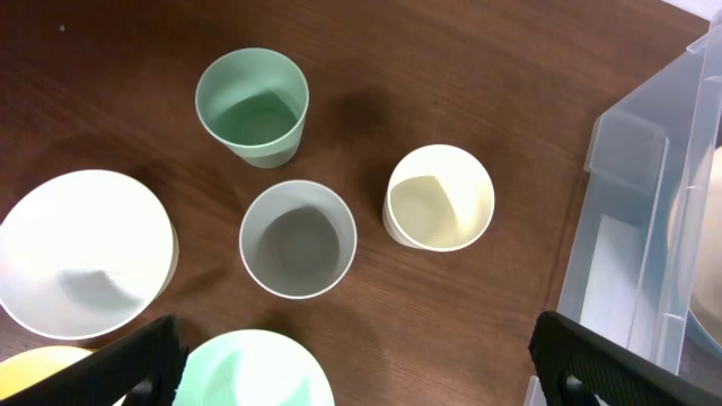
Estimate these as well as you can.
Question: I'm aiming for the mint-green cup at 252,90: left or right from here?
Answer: It's left for the mint-green cup at 252,90.

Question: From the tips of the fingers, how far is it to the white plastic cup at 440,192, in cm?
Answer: That's about 24.5 centimetres.

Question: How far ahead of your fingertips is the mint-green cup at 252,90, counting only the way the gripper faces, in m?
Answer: The mint-green cup at 252,90 is 0.244 metres ahead.

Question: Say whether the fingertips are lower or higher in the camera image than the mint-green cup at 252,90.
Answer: In the camera image, the fingertips appear lower than the mint-green cup at 252,90.

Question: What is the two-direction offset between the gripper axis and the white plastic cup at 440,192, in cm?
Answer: Go 7.0 centimetres to the right and 6.2 centimetres down.

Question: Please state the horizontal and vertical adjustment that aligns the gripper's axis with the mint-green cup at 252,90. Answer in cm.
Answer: To line the gripper up with the mint-green cup at 252,90 in its own frame, it should move 9.1 centimetres to the left and 2.3 centimetres up.

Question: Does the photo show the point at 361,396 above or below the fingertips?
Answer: In the photo, the point at 361,396 is below the fingertips.

